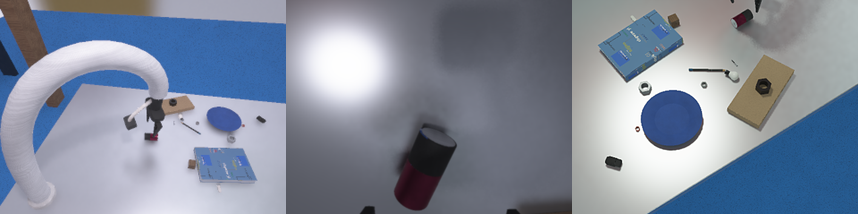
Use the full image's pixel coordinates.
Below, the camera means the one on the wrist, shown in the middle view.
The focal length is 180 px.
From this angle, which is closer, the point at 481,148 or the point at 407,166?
the point at 407,166

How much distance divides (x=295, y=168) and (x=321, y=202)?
4.2 centimetres

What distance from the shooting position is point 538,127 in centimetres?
17.9

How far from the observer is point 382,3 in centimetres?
13.3

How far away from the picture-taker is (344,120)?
0.152 meters

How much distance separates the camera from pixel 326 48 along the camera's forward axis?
5.36 inches

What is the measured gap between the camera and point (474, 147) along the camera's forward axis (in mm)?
176

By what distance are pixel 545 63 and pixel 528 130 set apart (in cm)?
6.4

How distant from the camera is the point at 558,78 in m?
0.168

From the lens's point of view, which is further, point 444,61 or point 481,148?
point 481,148

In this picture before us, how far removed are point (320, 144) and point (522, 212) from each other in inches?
8.84

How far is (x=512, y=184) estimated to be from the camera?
7.66 inches

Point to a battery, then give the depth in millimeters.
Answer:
(424, 169), 138 millimeters

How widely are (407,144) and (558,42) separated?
158mm

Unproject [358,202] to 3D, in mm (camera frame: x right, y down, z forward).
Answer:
(-69, 93, 176)

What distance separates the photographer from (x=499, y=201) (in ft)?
0.651

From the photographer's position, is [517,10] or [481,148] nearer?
[517,10]

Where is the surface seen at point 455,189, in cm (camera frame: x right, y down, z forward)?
(2.7, 8.6, 18.7)
